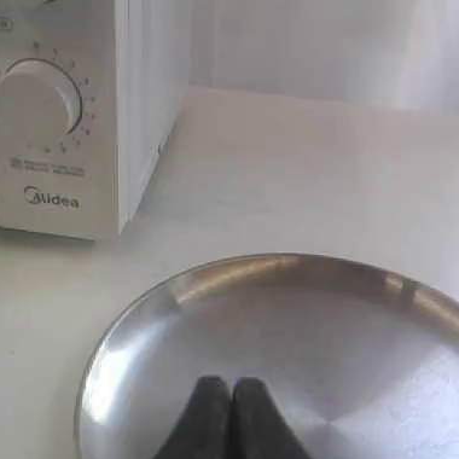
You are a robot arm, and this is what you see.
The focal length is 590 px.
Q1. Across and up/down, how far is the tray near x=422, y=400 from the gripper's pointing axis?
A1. Move the gripper 11.1 centimeters to the right and 11.3 centimeters down.

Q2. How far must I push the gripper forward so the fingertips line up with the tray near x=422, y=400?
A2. Still 18.1 centimeters.

